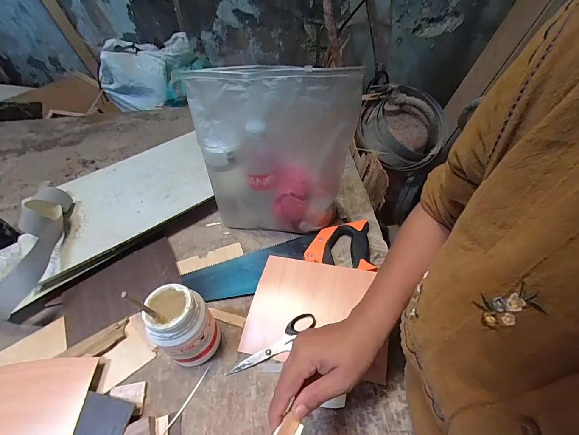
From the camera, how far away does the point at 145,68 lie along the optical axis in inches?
44.96

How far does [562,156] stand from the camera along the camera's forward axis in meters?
0.174

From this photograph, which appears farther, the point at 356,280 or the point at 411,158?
the point at 411,158

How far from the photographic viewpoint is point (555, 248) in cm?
16.5

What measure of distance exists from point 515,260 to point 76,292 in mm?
636

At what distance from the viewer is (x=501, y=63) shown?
3.353 ft

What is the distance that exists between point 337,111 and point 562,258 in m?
0.332

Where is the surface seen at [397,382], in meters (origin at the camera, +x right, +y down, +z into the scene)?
(0.154, 0.236, 0.410)

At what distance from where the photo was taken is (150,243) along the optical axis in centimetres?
58.6

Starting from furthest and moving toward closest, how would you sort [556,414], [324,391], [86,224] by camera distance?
[86,224], [324,391], [556,414]

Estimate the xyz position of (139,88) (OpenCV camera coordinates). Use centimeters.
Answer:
(-59.5, -50.9, 114.0)

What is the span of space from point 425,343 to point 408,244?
0.142 meters

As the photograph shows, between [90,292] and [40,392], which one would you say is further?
[90,292]

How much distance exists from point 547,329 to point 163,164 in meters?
0.723

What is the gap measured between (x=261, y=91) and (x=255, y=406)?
17.94 inches

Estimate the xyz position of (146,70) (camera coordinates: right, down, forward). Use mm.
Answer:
(-570, -587, 1146)

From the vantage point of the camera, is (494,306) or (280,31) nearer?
(494,306)

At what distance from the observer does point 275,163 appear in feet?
1.573

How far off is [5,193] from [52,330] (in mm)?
470

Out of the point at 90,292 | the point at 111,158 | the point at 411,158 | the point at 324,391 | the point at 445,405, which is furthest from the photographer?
the point at 411,158

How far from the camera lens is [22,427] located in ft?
1.207

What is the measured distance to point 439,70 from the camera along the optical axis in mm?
1372

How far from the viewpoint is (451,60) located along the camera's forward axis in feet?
4.406
